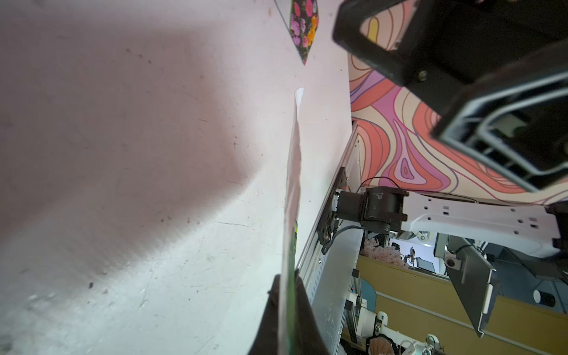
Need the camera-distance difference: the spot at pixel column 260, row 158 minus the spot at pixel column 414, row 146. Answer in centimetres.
-40.5
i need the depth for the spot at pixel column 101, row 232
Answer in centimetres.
10.9
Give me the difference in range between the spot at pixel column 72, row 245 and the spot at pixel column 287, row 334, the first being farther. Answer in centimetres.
3.6
